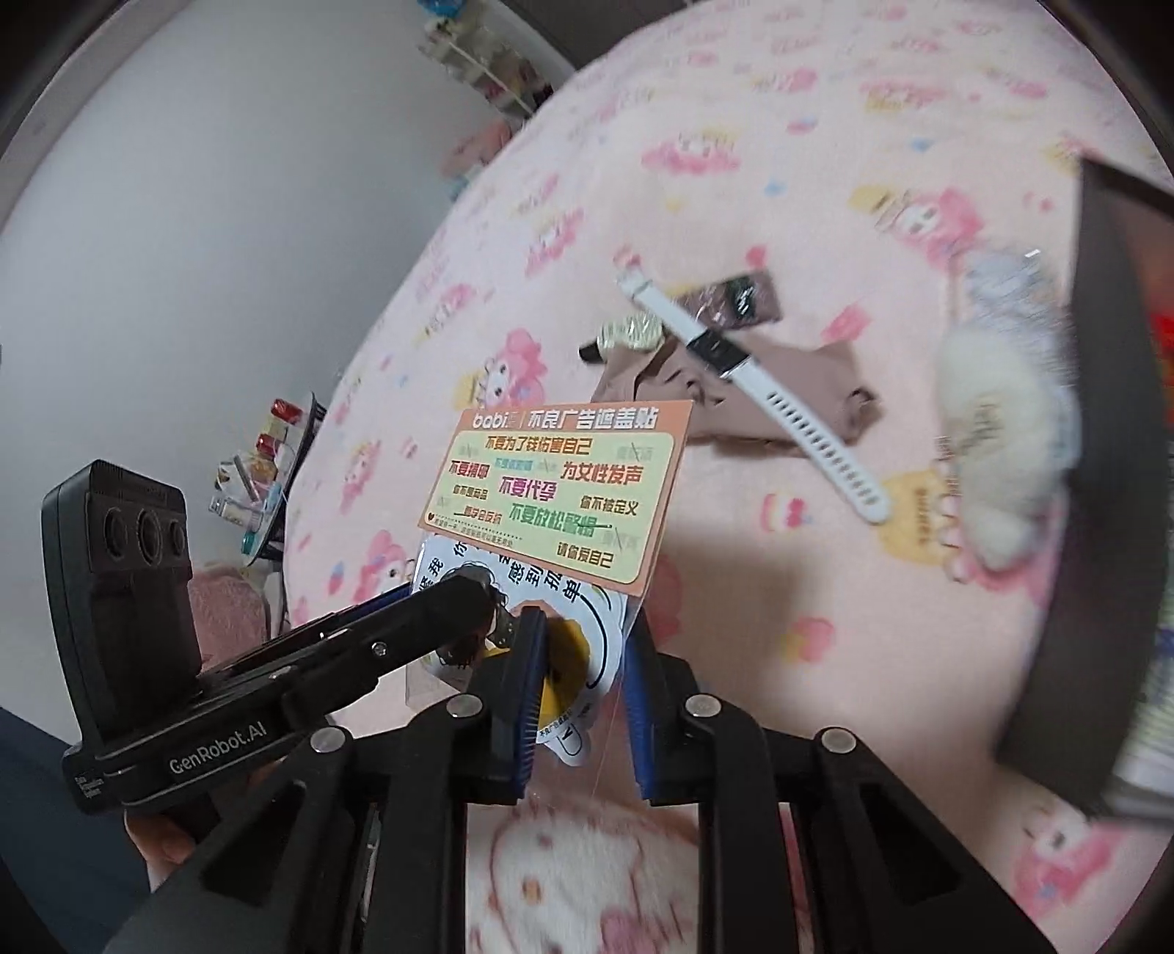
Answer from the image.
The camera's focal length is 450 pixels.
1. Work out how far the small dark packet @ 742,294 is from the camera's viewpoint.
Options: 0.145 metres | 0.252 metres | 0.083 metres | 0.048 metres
0.252 metres
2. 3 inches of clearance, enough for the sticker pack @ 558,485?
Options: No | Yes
Yes
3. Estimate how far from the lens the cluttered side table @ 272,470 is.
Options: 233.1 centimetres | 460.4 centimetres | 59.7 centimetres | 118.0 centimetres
118.0 centimetres
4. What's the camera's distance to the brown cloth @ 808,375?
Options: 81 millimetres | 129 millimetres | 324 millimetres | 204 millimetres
204 millimetres
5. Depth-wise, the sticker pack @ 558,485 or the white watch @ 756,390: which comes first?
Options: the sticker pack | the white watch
the sticker pack
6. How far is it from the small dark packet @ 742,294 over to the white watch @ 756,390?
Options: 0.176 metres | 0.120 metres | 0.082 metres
0.082 metres
